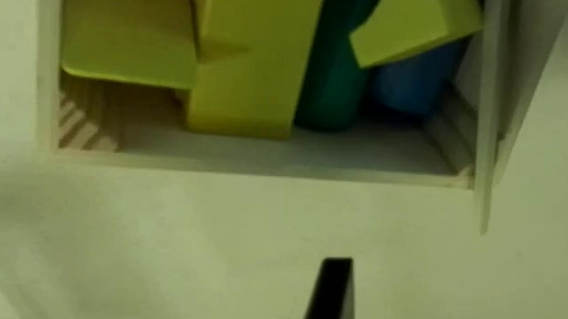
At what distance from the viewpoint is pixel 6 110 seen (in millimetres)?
229

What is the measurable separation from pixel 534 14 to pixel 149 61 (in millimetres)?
107

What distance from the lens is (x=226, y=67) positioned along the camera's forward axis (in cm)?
18.2

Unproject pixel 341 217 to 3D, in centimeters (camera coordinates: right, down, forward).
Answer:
(2.4, 2.4, 28.0)

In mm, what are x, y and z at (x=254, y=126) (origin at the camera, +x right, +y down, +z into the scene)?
(-8, -9, 194)

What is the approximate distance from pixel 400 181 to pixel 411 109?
0.099ft

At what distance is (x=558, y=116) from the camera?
27.7cm

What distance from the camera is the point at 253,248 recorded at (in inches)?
10.97

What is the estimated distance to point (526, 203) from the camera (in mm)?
301

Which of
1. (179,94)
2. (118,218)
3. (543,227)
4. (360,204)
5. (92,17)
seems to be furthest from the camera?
(543,227)

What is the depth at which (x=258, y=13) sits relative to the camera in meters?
0.176

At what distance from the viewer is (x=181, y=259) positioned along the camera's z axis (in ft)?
0.896

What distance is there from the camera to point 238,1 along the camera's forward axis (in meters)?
0.174

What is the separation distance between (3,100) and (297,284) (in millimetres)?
135

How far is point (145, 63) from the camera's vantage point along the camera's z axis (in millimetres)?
167

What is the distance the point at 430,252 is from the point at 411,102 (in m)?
0.109

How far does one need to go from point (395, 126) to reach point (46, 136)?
10.9cm

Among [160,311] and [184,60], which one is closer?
[184,60]

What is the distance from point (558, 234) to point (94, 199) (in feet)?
0.708

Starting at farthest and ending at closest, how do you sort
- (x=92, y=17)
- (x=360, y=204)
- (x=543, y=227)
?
1. (x=543, y=227)
2. (x=360, y=204)
3. (x=92, y=17)

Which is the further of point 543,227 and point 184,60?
point 543,227

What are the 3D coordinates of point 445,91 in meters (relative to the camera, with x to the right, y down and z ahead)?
(0.057, -0.024, 0.230)
